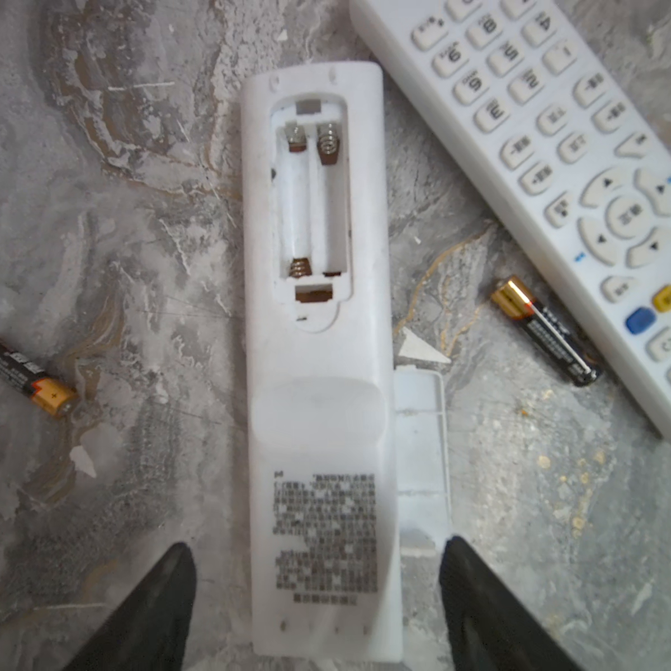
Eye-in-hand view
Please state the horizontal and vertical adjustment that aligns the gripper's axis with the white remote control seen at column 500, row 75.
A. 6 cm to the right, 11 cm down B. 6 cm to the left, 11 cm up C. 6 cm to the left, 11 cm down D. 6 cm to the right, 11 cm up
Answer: D
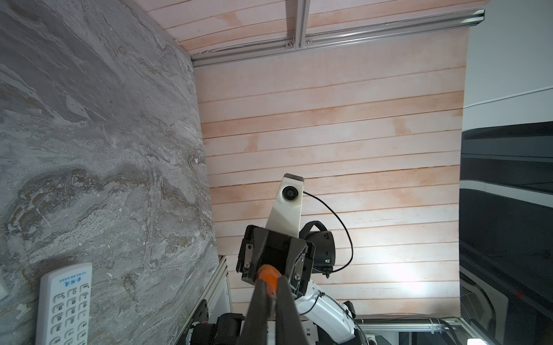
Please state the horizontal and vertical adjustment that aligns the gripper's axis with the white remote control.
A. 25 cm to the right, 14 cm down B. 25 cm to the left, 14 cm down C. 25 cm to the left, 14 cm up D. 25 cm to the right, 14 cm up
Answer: B
